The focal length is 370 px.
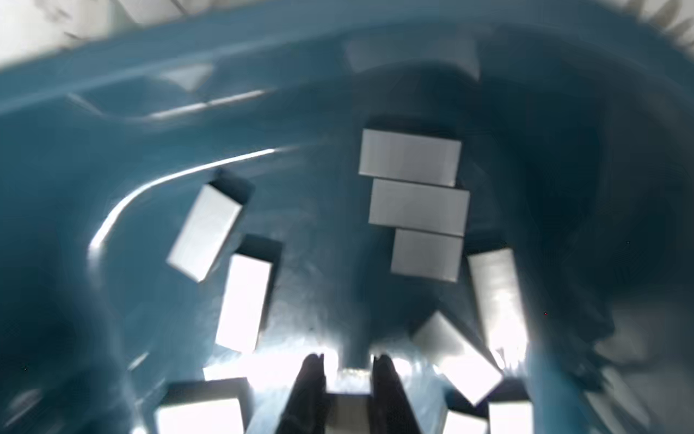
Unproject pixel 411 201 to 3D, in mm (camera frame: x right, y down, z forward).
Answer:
(18, -5, 103)

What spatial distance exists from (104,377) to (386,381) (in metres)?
0.094

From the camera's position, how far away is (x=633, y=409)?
9.1cm

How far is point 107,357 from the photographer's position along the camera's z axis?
12.3cm

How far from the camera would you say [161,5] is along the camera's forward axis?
10.4 centimetres

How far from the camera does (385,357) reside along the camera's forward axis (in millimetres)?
95

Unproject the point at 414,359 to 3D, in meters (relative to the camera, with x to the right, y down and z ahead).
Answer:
(0.021, 0.040, 0.119)

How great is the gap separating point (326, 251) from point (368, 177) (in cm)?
2.5

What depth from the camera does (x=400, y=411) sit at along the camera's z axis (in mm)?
77

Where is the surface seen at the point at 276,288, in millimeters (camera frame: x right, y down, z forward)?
(-22, 20, 116)

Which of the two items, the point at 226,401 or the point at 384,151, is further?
the point at 226,401

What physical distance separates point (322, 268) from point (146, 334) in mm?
61

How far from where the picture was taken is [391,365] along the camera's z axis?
0.092 metres

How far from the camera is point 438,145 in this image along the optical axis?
0.099 m

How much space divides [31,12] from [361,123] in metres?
0.108

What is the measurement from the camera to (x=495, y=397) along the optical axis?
0.387 feet

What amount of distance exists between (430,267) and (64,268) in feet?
0.349

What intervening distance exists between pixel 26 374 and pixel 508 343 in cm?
13.1

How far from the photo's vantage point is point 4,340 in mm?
96
